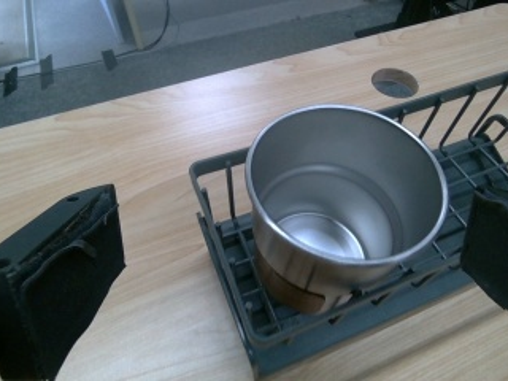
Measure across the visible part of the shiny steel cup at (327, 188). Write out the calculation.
Actual span ≈ 7.6 cm
Endpoints: (280, 117), (384, 273)
Span in pixels = √((384 − 280)² + (273 − 117)²) = 187 px
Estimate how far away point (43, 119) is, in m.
0.335
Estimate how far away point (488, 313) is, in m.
0.230
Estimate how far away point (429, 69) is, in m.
0.379
